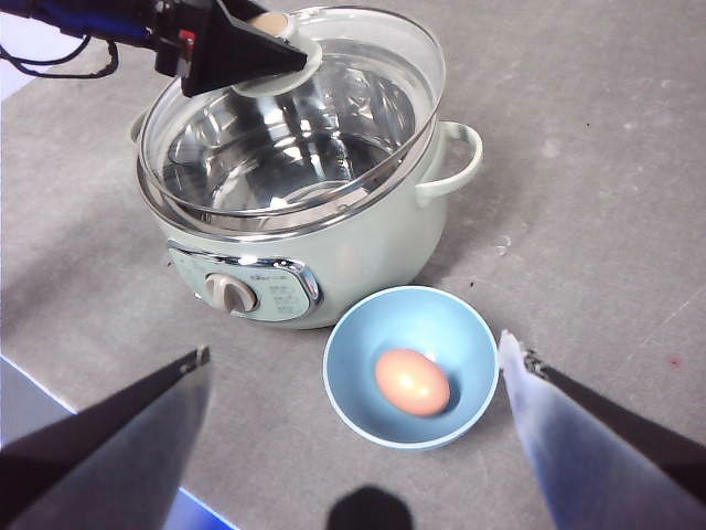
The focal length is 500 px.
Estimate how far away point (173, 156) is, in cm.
41.3
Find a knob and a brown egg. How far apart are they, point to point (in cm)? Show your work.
Knob: at (232, 295), depth ≈ 35.5 cm
Brown egg: at (413, 383), depth ≈ 35.1 cm
Difference across the image ≈ 14.3 cm
Depth difference = 35.5 − 35.1 = 0.4 cm
Straight-line distance = √(difference across the image² + depth difference²) = √(14.3² + 0.4²) = 14.3 cm
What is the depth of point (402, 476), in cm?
35.0
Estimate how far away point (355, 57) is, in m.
0.423
